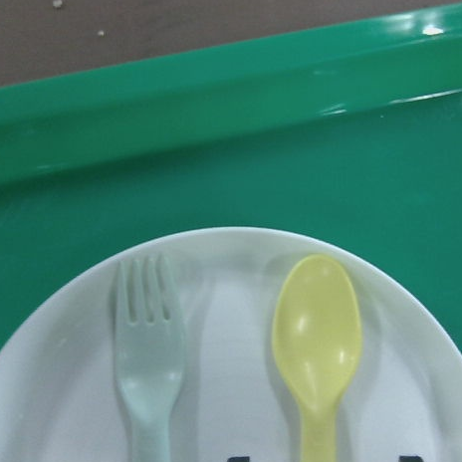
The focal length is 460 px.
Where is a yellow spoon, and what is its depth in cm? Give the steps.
Position in the image: (318, 333)
Edge pixels: (275, 360), (358, 360)
Apparent size = 358 - 275 = 83 px
True size ~ 3.1 cm
Distance = focal length * true size / apparent size = 460 * 3.1 / 83 = 17.2 cm
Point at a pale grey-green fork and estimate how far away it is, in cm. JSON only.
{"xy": [149, 377], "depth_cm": 16.8}
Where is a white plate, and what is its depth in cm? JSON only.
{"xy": [73, 387], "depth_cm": 17.1}
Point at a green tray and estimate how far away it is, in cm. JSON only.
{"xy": [372, 138], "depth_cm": 19.9}
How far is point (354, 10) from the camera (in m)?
0.210
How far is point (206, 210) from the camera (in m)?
0.191
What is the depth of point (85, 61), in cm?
19.9
